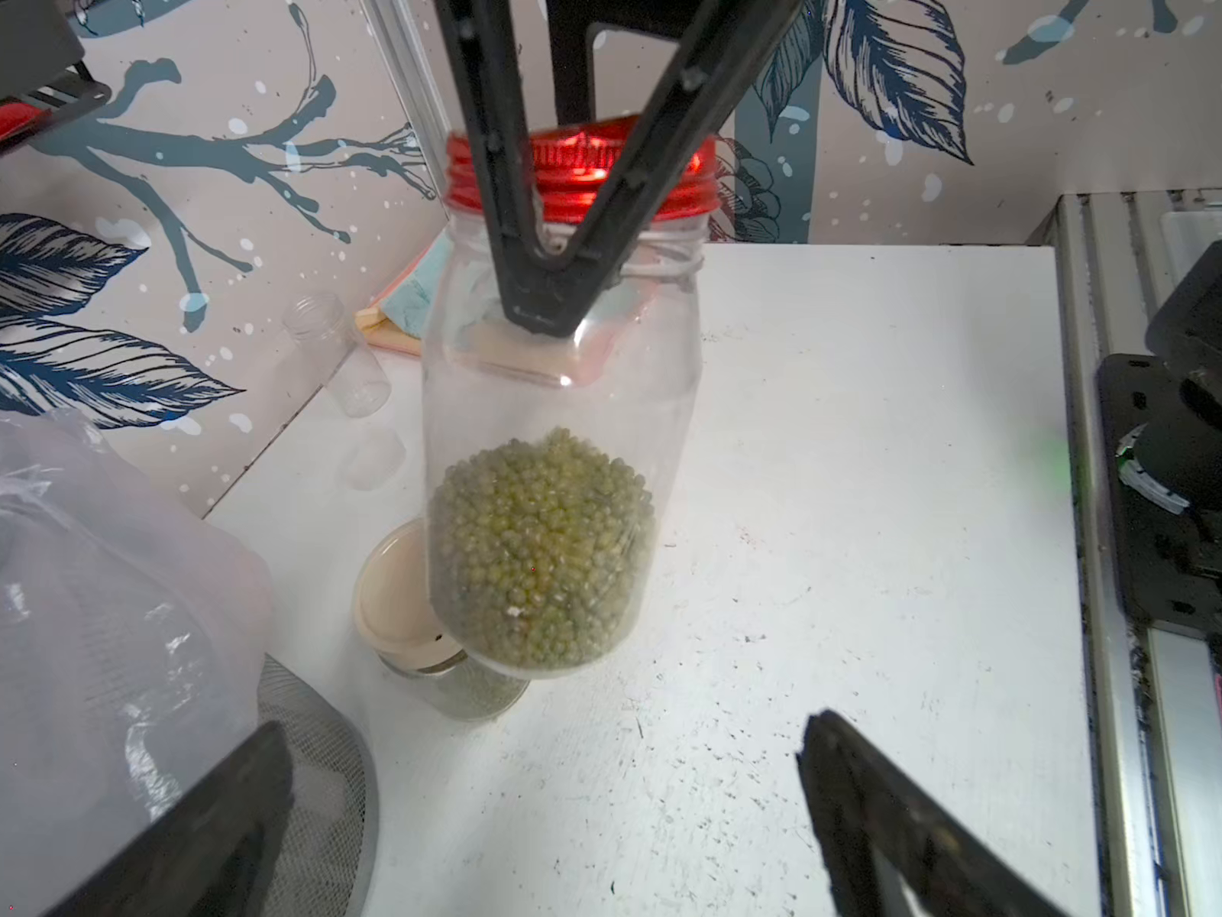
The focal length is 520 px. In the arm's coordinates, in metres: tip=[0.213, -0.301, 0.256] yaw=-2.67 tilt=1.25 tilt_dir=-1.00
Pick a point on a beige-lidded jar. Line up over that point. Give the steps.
Beige-lidded jar: pixel (410, 602)
Where the gripper would land: (670, 890)
Offset right in the image ≈ -0.110 m
Offset up in the image ≈ 0.109 m
Image right, in the arm's axes = (cos(yaw), sin(yaw)) = (cos(-2.67), sin(-2.67)) = (-0.891, -0.454)
Image up, in the arm's axes = (-sin(yaw), cos(yaw)) = (0.454, -0.891)
Move = offset right × image right + offset up × image up = -0.110 × (-0.891, -0.454) + 0.109 × (0.454, -0.891) = (0.147, -0.047) m
New position = tip + move = (0.213, -0.301) + (0.147, -0.047) = (0.360, -0.348) m
Length of the move = √(0.147² + (-0.047)²) = 0.154 m
Lined up already (within 0.02 m)? 0.154 ≥ 0.02, so no
